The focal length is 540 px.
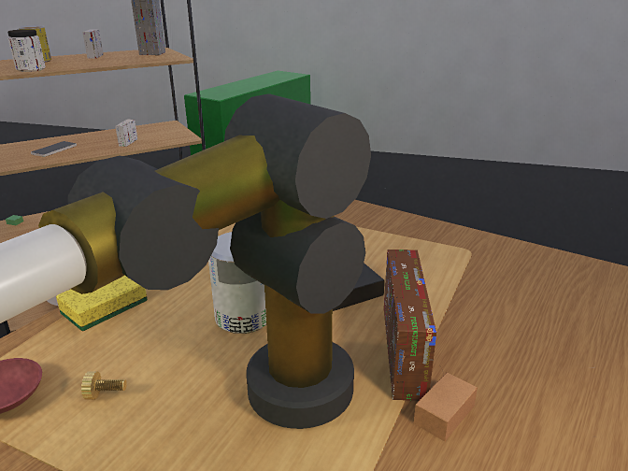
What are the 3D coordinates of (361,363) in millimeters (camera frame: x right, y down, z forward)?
(55, 147, 627)

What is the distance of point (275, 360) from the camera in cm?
53.9

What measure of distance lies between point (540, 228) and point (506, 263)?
195.7 centimetres

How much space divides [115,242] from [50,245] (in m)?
0.042

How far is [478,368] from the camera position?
0.619 meters

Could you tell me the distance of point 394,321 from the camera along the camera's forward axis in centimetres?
56.5

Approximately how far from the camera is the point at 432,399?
1.770 ft

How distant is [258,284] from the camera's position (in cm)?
65.1

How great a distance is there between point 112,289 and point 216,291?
0.520ft

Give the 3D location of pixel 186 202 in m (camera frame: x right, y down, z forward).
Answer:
(-0.098, -0.026, 0.420)

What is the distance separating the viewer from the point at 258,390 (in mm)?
542

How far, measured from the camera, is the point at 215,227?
44.7 cm

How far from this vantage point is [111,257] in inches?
15.47

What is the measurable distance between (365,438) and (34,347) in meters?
0.413

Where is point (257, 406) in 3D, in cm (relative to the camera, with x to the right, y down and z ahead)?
(-5.7, 17.1, 54.7)

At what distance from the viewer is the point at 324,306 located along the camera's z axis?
1.603 ft

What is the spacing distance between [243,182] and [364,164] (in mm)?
105
